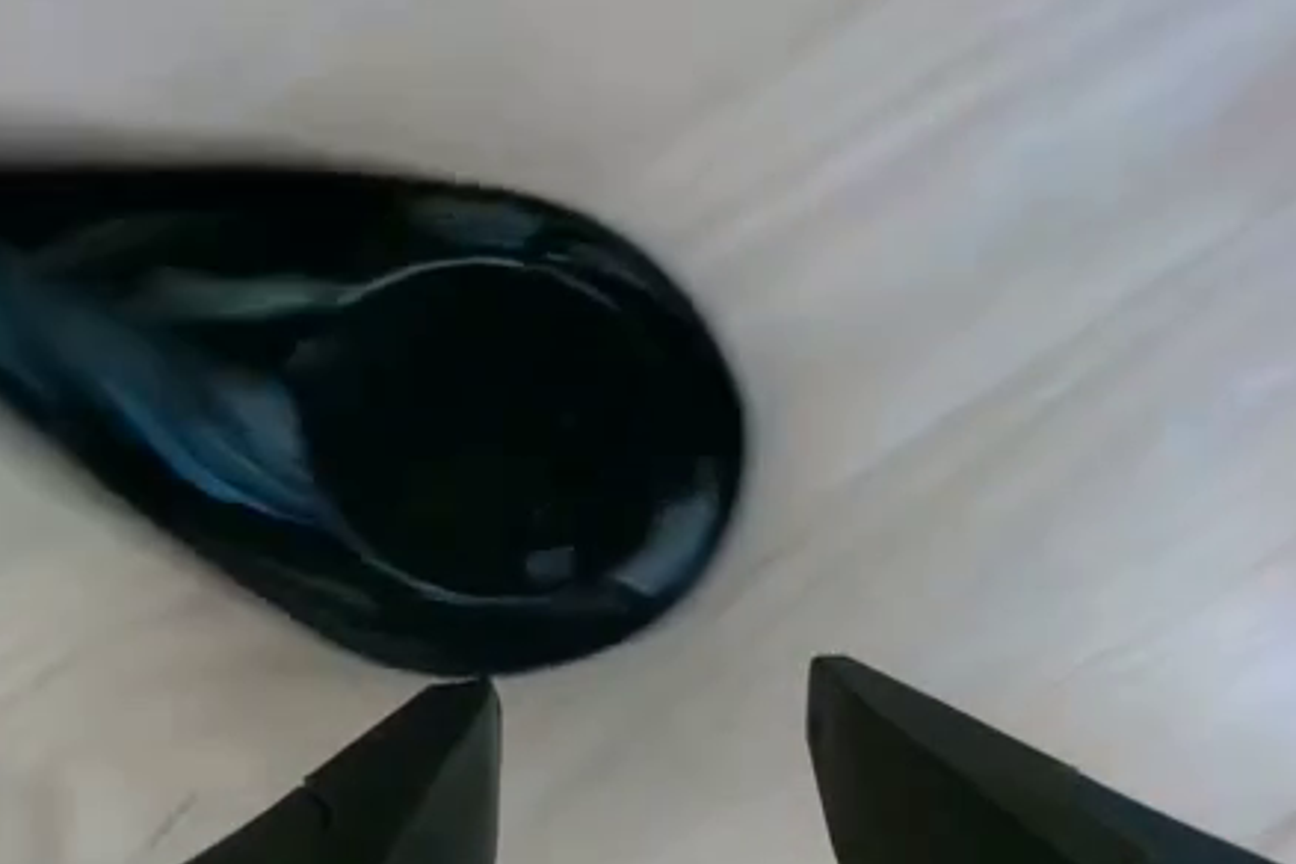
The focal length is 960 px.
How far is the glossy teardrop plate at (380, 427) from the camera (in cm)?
10.1
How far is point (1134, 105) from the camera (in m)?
0.111
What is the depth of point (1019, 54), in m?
0.107
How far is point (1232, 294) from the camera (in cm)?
12.2
